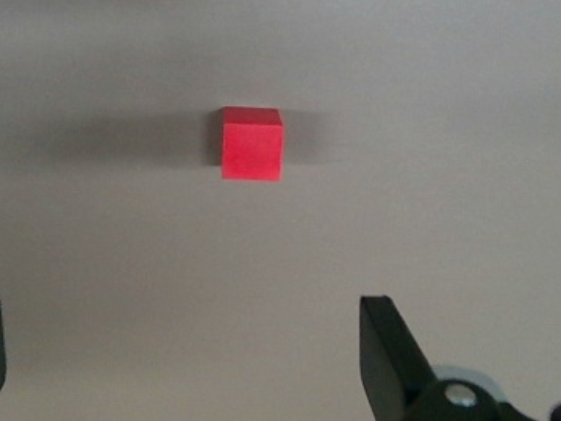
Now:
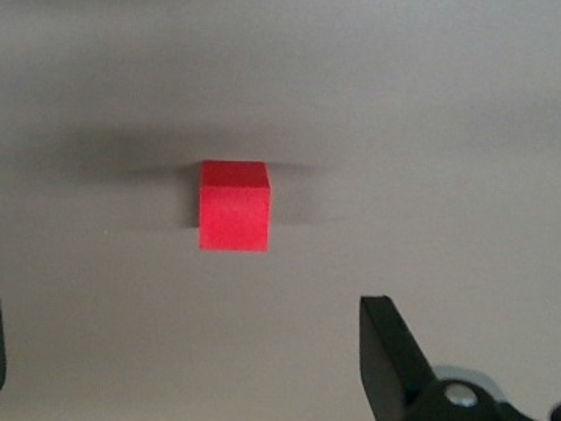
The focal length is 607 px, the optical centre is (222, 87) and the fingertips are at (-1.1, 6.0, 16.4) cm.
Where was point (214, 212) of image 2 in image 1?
[234, 146]
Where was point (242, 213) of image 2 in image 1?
[259, 147]
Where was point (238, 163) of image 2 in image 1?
[255, 109]
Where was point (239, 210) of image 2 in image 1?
[256, 144]
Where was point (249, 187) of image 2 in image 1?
[265, 124]
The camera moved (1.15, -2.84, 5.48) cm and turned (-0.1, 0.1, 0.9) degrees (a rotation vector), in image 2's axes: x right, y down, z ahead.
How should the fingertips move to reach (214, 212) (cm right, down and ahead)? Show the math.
In image 1: (234, 146)
Lens distortion: small
Without the rotation = (234, 146) rotated by (0.1, -0.1, -0.9) degrees = (234, 145)
Disparity in y = 145 − 212 = -67 px
Pixels from centre = 145 − 87 = 58 px
Depth = (focal length × move down − pixels from centre × move ahead) ÷ disparity = (607 × (-2.84) − 58 × 5.48) ÷ (-67) = (-1723.88 − 317.84) ÷ (-67) = -2041.72 ÷ (-67) = 30.5 cm
Right of the camera = (x − centre x) × depth ÷ focal length = (214 − 222) × 30.5 ÷ 607 = -0.4 cm
Down from the camera = (y − centre y) × depth ÷ focal length = (212 − 87) × 30.5 ÷ 607 = 6.3 cm
From the fingertips = (right, down, depth) − fingertips = (-0.4, 6.3, 30.5) − (-1.1, 6.0, 16.4) = (0.7, 0.3, 14.1) cm
Between the fingers? no
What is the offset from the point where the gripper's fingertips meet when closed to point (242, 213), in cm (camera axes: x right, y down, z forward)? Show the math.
In image 1: (259, 147)
Lens distortion: small
Without the rotation = (259, 147) rotated by (0.1, -0.1, -0.9) degrees = (259, 145)
Disparity in y = 145 − 213 = -68 px
Pixels from centre = 145 − 87 = 58 px
Depth = (focal length × move down − pixels from centre × move ahead) ÷ disparity = (607 × (-2.84) − 58 × 5.48) ÷ (-68) = (-1723.88 − 317.84) ÷ (-68) = -2041.72 ÷ (-68) = 30.0 cm
Right of the camera = (x − centre x) × depth ÷ focal length = (242 − 222) × 30.0 ÷ 607 = 1.0 cm
Down from the camera = (y − centre y) × depth ÷ focal length = (213 − 87) × 30.0 ÷ 607 = 6.2 cm
From the fingertips = (right, down, depth) − fingertips = (1.0, 6.2, 30.0) − (-1.1, 6.0, 16.4) = (2.1, 0.2, 13.6) cm
Between the fingers? no
